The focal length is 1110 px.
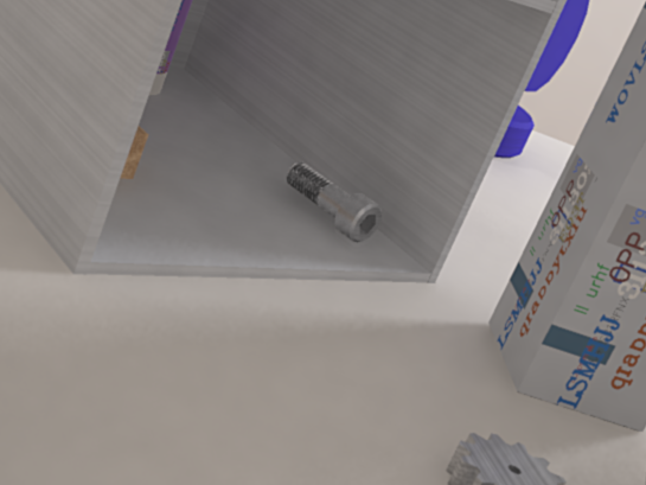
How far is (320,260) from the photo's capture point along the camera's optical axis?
0.57 meters

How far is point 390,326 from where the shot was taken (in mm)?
547

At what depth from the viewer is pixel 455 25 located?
2.010 feet

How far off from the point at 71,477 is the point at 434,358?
0.740ft

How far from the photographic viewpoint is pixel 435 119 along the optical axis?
62.1 centimetres

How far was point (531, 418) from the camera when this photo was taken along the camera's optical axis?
1.687ft

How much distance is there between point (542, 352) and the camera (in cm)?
52.5

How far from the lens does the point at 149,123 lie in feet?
2.19

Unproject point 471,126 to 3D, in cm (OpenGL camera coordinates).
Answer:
(8.1, 6.4, -60.1)

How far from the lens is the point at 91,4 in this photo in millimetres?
471

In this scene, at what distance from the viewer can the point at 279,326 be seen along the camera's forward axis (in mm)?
501

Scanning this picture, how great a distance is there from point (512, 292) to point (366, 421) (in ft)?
0.52

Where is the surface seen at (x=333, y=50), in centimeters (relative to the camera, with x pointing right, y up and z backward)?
(0.7, 12.0, -68.7)

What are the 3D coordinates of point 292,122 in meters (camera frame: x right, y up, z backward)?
(-0.020, 0.077, -0.714)
